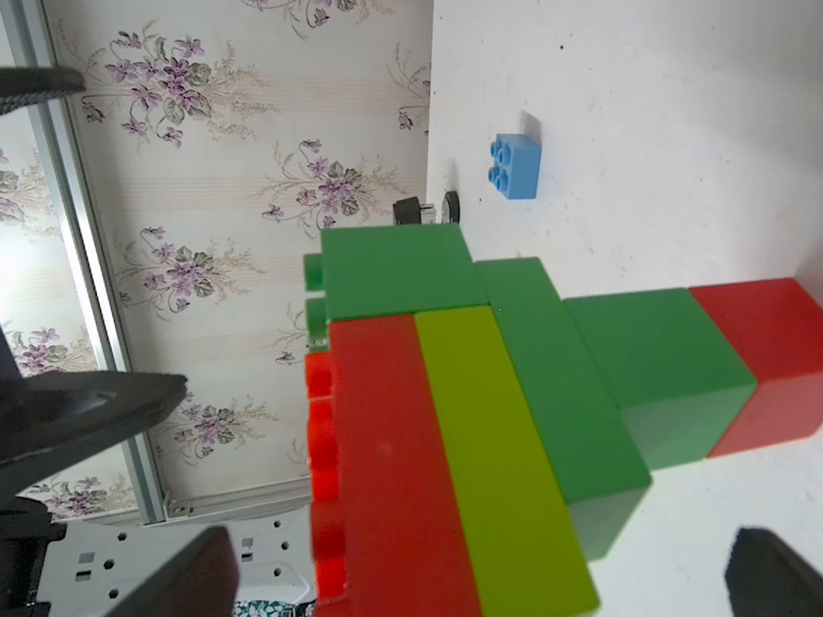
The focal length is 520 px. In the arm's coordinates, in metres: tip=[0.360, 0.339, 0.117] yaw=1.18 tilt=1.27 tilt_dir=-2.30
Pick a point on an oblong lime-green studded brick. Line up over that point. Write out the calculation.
Oblong lime-green studded brick: at (529, 567)
Going straight down, the gripper lands at: (604, 531)
Gap right in the picture ~ 0.012 m, after correcting for the viewing angle (in raw pixels, the point is left of the landing spot)
Gap up in the picture ~ 0.006 m, after correcting for the viewing angle (in raw pixels, the point is below the landing spot)
Picture right, in the arm's axes = (cos(yaw), sin(yaw)) = (cos(1.18), sin(1.18)) = (0.381, 0.925)
Picture up, in the arm's axes = (-sin(yaw), cos(yaw)) = (-0.925, 0.381)
Move = gap right * picture right + gap up * picture up = 0.012 * (0.381, 0.925) + 0.006 * (-0.925, 0.381) = (-0.001, 0.013) m
Goal = tip + move = (0.360, 0.339) + (-0.001, 0.013) = (0.359, 0.352) m
Length of the move = sqrt((-0.001)**2 + 0.013**2) = 0.013 m
Lined up before the move (within 0.02 m)? 0.013 < 0.02, so yes
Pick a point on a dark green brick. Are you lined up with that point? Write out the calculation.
Dark green brick: at (679, 383)
Going straight down, the gripper lands at: (604, 531)
Gap right in the picture ~ -0.012 m, after correcting for the viewing angle (in raw pixels, the point is right of the landing spot)
Gap up in the picture ~ 0.021 m
Picture right, in the arm's axes = (cos(yaw), sin(yaw)) = (cos(1.18), sin(1.18)) = (0.381, 0.925)
Picture up, in the arm's axes = (-sin(yaw), cos(yaw)) = (-0.925, 0.381)
Move = gap right * picture right + gap up * picture up = -0.012 * (0.381, 0.925) + 0.021 * (-0.925, 0.381) = (-0.024, -0.003) m
Goal = tip + move = (0.360, 0.339) + (-0.024, -0.003) = (0.336, 0.336) m
Length of the move = sqrt((-0.024)**2 + (-0.003)**2) = 0.024 m
Lined up (within 0.02 m)? 0.024 >= 0.02, so no
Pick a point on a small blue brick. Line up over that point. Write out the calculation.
Small blue brick: at (513, 150)
Going straight down, the gripper lands at: (604, 531)
Gap right in the picture ~ -0.217 m
Gap up in the picture ~ 0.080 m
Picture right, in the arm's axes = (cos(yaw), sin(yaw)) = (cos(1.18), sin(1.18)) = (0.381, 0.925)
Picture up, in the arm's axes = (-sin(yaw), cos(yaw)) = (-0.925, 0.381)
Move = gap right * picture right + gap up * picture up = -0.217 * (0.381, 0.925) + 0.080 * (-0.925, 0.381) = (-0.157, -0.170) m
Goal = tip + move = (0.360, 0.339) + (-0.157, -0.170) = (0.203, 0.169) m
Length of the move = sqrt((-0.157)**2 + (-0.170)**2) = 0.231 m
Lined up before the move (within 0.02 m)? 0.231 >= 0.02, so no
